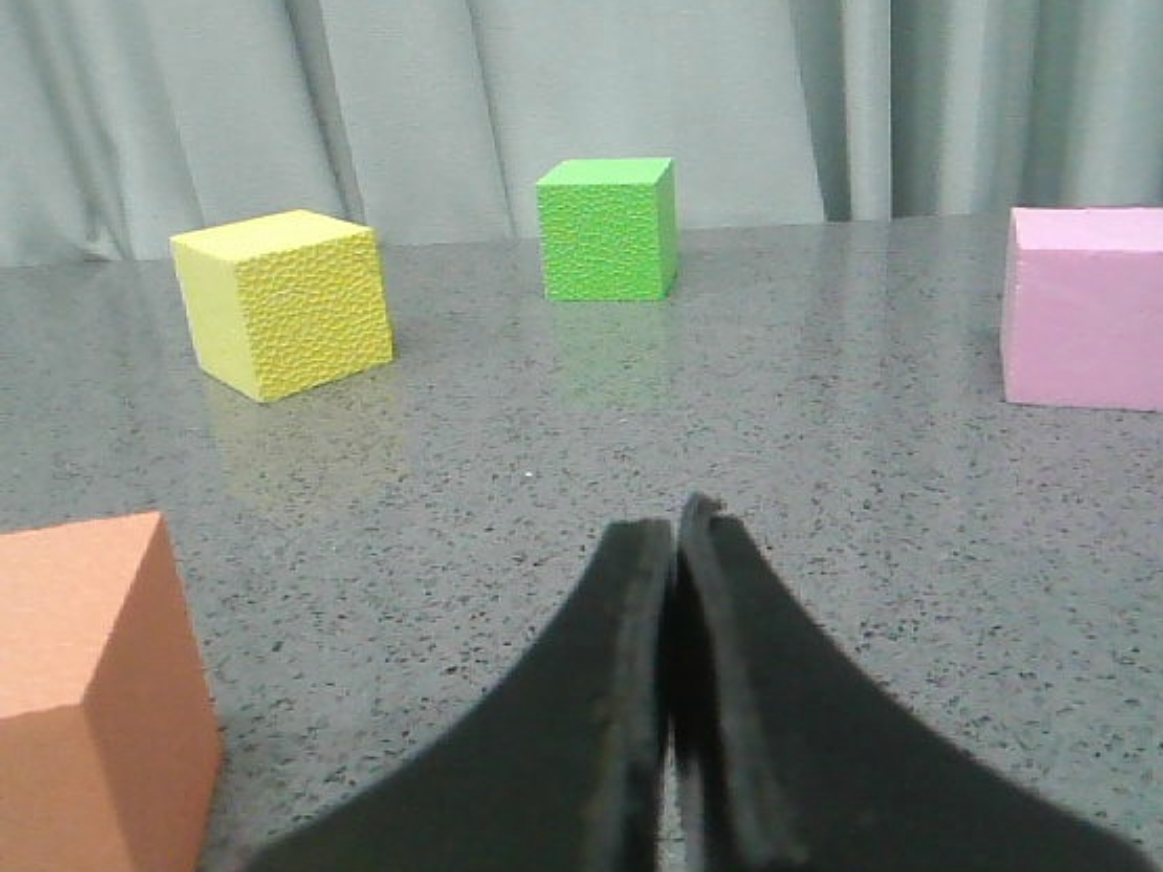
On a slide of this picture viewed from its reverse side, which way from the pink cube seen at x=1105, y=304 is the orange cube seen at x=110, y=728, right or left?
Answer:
right
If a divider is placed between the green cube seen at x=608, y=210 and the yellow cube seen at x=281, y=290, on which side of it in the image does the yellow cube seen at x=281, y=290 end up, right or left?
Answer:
left
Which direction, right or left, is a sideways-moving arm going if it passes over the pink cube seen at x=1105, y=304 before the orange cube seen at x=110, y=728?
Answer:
left
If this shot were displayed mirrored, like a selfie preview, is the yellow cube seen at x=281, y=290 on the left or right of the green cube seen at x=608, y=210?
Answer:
right
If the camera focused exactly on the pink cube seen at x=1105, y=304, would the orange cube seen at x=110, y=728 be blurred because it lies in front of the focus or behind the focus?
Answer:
in front of the focus
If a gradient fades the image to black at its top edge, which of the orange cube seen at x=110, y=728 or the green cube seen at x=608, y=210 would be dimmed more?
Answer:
the green cube
